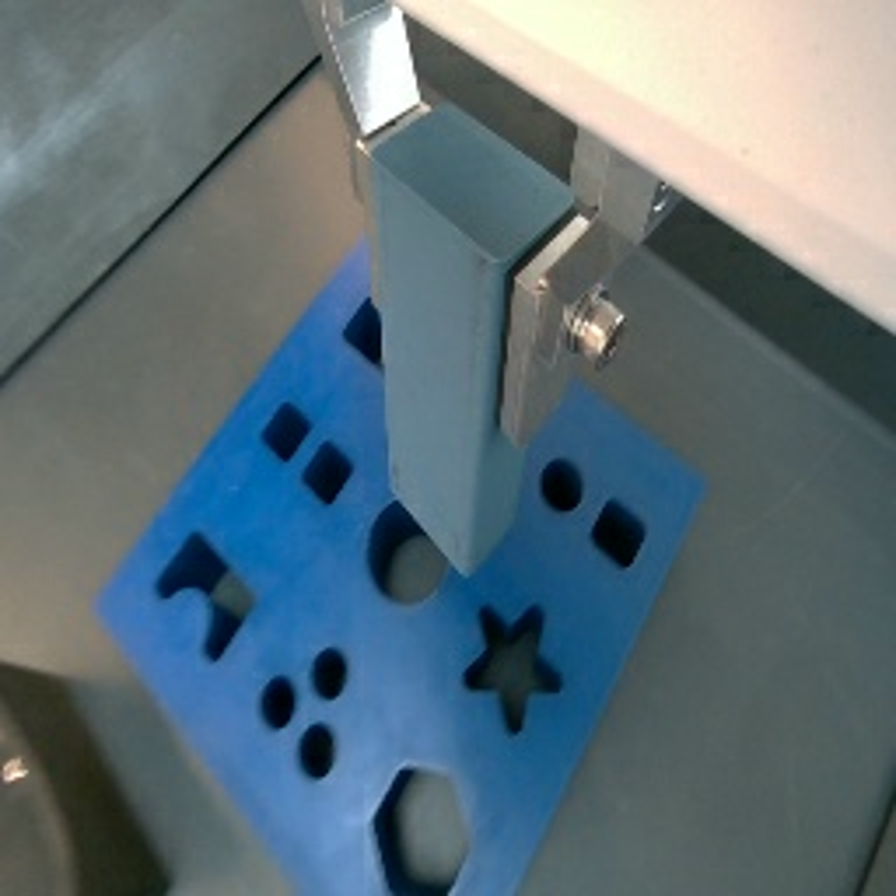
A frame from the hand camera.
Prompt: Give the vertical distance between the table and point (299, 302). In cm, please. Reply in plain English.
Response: Its height is 0.0 centimetres.

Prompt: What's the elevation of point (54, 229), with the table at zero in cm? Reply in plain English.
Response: It's 3.1 centimetres up.

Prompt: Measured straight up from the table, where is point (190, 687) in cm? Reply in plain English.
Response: It's 5.0 centimetres up.

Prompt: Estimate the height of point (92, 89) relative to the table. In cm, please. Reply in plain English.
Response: Its height is 5.9 centimetres.

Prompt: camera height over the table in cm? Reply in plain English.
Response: The camera is at 31.5 centimetres.

